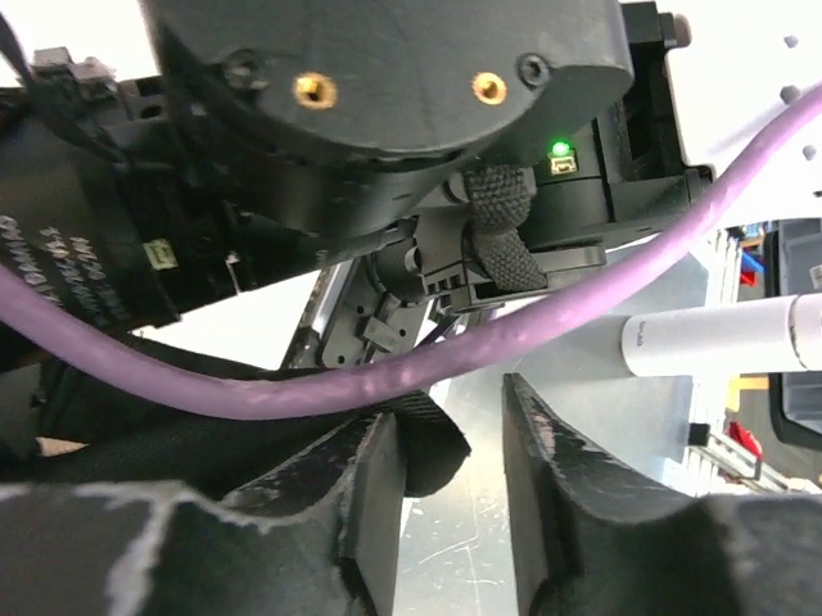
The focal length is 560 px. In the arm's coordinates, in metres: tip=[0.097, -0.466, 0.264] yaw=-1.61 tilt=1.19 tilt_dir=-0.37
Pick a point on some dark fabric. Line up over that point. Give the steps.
Dark fabric: at (496, 189)
Going straight down, the gripper lands at: (202, 402)
Offset right in the image ≈ -0.012 m, ignoring height (the point only appears right of the landing spot because of the viewpoint)
Offset up in the image ≈ 0.042 m
Image right, in the arm's axes = (cos(yaw), sin(yaw)) = (cos(-1.61), sin(-1.61)) = (-0.039, -0.999)
Image up, in the arm's axes = (-sin(yaw), cos(yaw)) = (0.999, -0.039)
Move = offset right × image right + offset up × image up = -0.012 × (-0.039, -0.999) + 0.042 × (0.999, -0.039) = (0.042, 0.010) m
Target = tip + move = (0.097, -0.466) + (0.042, 0.010) = (0.139, -0.456) m
Distance to move = √(0.042² + 0.010²) = 0.043 m
Already lined up (within 0.02 m)? 0.043 ≥ 0.02, so no
